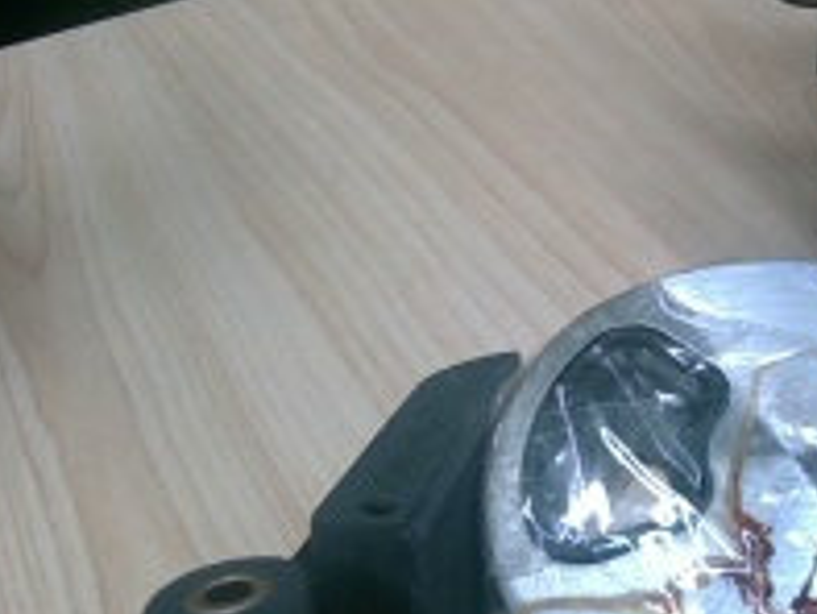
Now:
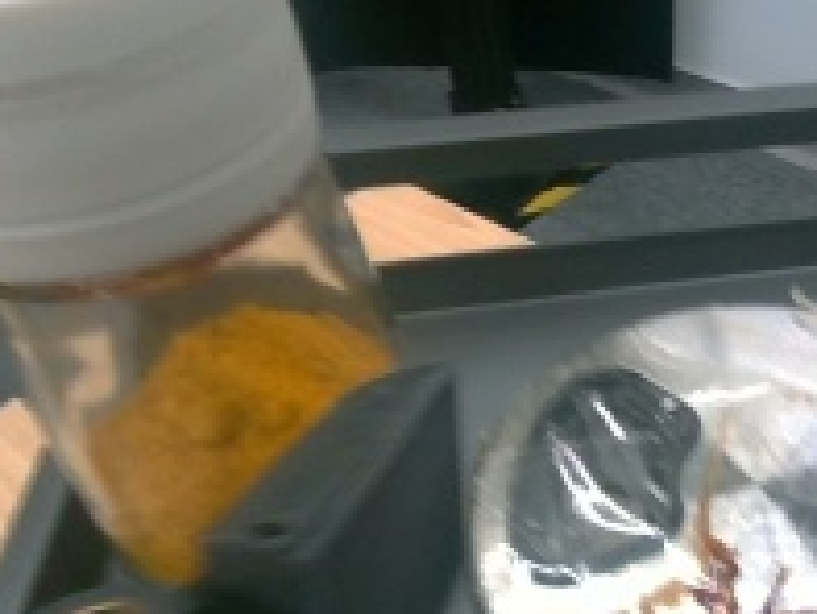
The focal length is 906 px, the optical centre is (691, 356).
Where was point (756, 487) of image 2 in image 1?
moved
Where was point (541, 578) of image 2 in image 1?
moved
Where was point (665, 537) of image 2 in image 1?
moved
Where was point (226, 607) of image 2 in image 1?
on the gripper
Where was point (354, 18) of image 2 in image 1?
out of view
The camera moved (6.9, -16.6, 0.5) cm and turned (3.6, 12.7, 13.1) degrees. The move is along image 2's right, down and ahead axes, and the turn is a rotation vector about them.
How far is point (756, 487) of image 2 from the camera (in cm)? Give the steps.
Same point in image 1: it moved, so can't triangulate
Depth by eye: about 7.5 cm
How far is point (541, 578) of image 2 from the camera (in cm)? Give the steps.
Same point in image 1: it moved, so can't triangulate
Depth by eye: about 7.2 cm
